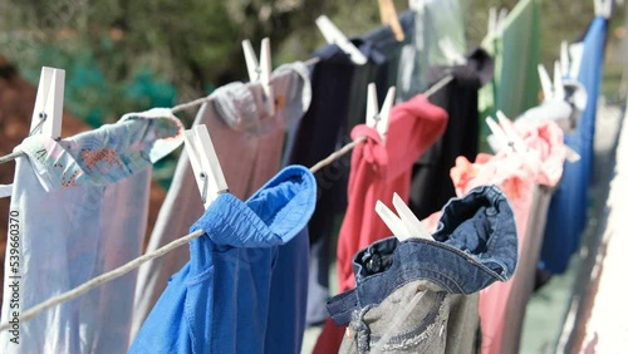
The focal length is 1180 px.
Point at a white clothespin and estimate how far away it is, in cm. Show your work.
Pixel: (205, 163)
Endpoints: (194, 126), (214, 200)
Size in pixels = sqrt((214 - 194)^2 + (200 - 126)^2) = 77 px
Real size ≈ 6.3 cm
Distance from the camera = focal length * real size / size in pixels = 1180 * 6.3 / 77 = 96.5 cm
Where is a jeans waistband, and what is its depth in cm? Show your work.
Pixel: (441, 259)
Endpoints: (328, 301), (514, 221)
Size in pixels = sqrt((514 - 328)^2 + (301 - 221)^2) = 202 px
Real size ≈ 16.9 cm
Distance from the camera = focal length * real size / size in pixels = 1180 * 16.9 / 202 = 98.7 cm
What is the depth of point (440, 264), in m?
0.947
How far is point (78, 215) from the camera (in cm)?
106.3
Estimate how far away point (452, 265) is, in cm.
95.0
